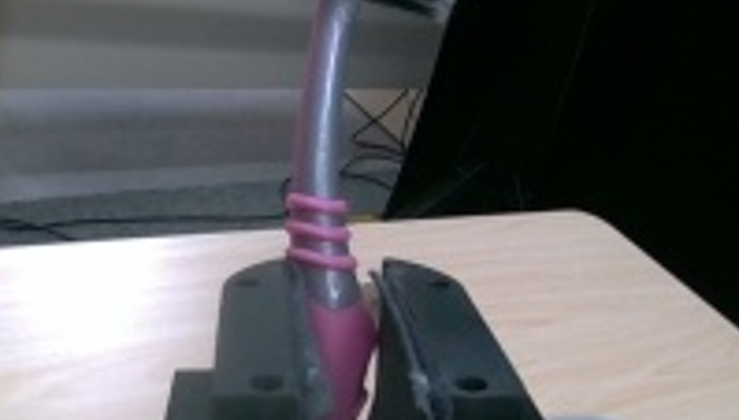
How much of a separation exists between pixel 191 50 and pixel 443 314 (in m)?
1.564

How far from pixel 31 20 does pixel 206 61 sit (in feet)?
1.175

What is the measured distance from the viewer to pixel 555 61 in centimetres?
147.7

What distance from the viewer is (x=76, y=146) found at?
1657 millimetres

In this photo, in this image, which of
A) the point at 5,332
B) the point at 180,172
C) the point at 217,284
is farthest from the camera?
the point at 180,172

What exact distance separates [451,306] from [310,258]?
0.061 ft

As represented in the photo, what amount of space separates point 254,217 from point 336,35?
1653 millimetres

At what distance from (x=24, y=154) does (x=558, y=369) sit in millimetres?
1408

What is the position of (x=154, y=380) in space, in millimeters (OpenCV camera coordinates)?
(-101, 80, 366)

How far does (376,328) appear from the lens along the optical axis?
0.100 m

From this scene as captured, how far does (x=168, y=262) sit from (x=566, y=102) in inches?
45.63

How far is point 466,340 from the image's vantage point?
8.7cm

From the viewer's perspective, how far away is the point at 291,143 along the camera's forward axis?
1911 mm

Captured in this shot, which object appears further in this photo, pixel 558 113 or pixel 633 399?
pixel 558 113

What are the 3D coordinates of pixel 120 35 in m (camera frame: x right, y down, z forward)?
(-0.462, -0.324, 1.480)

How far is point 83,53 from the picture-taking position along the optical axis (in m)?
1.461

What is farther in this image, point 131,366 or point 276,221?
point 276,221

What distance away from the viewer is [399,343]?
0.090 m

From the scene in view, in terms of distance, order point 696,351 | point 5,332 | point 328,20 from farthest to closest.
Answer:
point 696,351 > point 5,332 > point 328,20

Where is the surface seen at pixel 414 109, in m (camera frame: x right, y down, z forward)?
(0.101, -0.239, 2.013)

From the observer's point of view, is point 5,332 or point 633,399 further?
point 633,399

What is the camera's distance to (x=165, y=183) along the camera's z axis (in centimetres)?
175.3

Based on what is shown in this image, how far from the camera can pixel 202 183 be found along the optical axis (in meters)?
1.799
